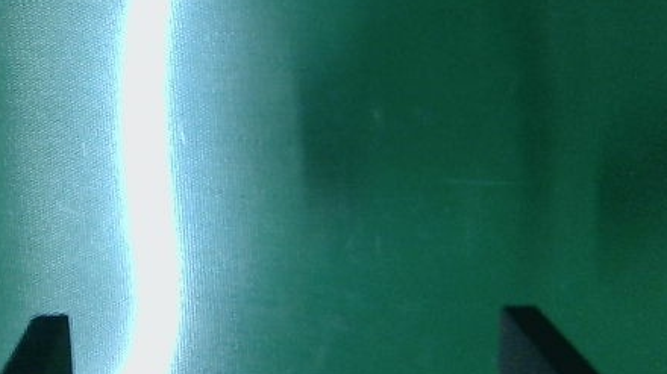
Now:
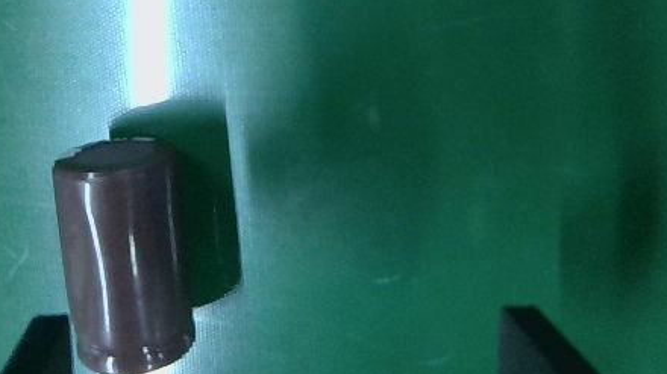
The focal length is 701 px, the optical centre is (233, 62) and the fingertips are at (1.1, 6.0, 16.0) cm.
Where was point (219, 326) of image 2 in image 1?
[216, 314]
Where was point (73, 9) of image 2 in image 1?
[86, 34]
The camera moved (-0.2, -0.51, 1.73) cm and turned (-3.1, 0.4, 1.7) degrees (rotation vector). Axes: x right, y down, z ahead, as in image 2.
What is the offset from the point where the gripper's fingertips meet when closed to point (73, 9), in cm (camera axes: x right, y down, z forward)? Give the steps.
Match in image 1: (86, 34)
Lens distortion: small
Corrected for the turn = (86, 34) rotated by (3.1, -0.4, -1.7) degrees = (79, 0)
Disparity in y = 0 - 9 = -9 px, too small to triangulate
Depth ~ 18.6 cm
Right of the camera = (x - centre x) * depth / focal length = (73 - 233) * 18.6 / 701 = -4.2 cm
Down from the camera = (y - centre y) * depth / focal length = (9 - 62) * 18.6 / 701 = -1.4 cm
From the fingertips = (right, down, depth) - fingertips = (-4.2, -1.4, 18.6) - (1.1, 6.0, 16.0) = (-5.3, -7.4, 2.6) cm
Between the fingers? no
